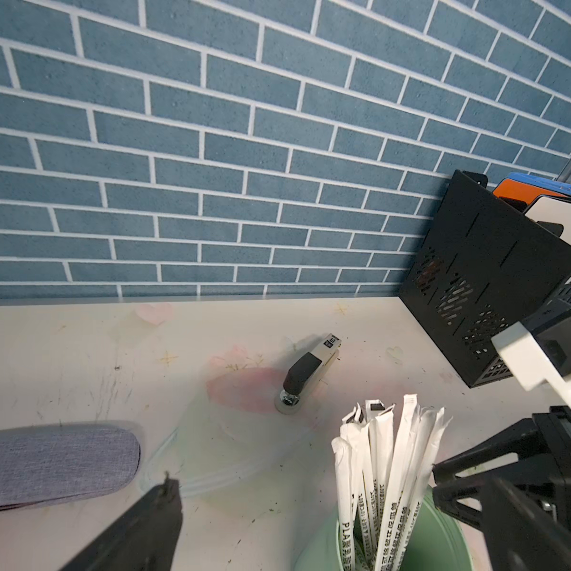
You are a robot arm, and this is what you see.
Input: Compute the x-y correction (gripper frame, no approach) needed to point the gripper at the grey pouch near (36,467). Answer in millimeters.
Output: 273 left, 171 down
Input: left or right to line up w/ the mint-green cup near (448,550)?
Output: right
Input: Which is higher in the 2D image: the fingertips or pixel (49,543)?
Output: the fingertips
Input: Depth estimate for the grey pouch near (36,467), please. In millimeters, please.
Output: 298
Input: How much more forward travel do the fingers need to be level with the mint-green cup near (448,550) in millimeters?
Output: 70
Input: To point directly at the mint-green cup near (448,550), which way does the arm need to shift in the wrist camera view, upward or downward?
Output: down
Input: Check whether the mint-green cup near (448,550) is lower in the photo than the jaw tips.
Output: yes
